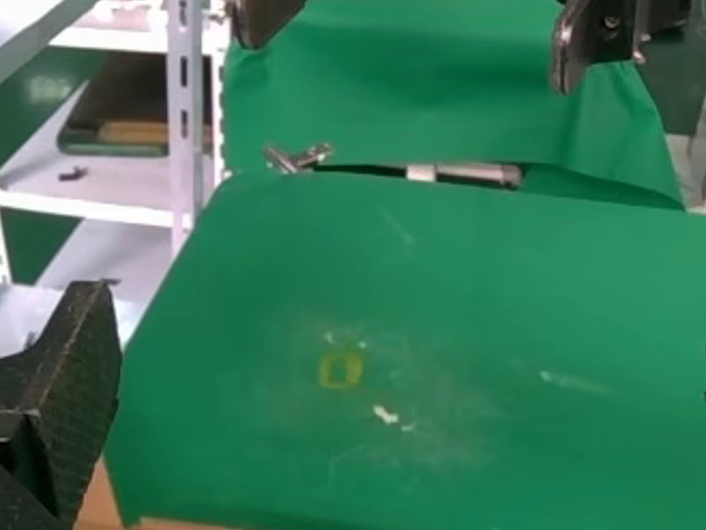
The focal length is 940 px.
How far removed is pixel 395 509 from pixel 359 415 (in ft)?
0.28

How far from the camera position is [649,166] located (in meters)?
1.31

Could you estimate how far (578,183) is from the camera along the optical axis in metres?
1.38

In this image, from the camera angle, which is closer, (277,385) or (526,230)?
(277,385)

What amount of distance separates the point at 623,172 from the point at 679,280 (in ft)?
1.81

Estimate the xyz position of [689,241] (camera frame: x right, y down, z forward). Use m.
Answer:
(0.307, -0.022, 0.853)

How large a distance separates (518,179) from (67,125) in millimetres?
909

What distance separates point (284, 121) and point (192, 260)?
66.0 centimetres

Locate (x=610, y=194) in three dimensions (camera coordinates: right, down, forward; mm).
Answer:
(372, -103, 1349)

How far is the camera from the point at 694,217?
34.86 inches

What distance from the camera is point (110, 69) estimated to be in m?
2.01

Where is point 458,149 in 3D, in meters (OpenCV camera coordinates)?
(0.163, -0.181, 1.454)

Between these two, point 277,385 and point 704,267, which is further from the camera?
point 704,267

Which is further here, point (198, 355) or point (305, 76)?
point (305, 76)

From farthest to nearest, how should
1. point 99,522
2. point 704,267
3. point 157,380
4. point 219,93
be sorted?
point 219,93, point 704,267, point 157,380, point 99,522

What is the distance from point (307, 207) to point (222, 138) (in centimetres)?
54.4

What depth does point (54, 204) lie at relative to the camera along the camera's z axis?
65.51 inches

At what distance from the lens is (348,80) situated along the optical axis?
140.6cm

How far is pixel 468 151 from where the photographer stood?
145.5cm

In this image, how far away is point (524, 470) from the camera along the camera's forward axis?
2.018 ft

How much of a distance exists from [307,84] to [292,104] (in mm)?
37

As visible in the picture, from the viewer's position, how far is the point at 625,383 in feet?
2.27

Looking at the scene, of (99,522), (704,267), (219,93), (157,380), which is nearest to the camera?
(99,522)
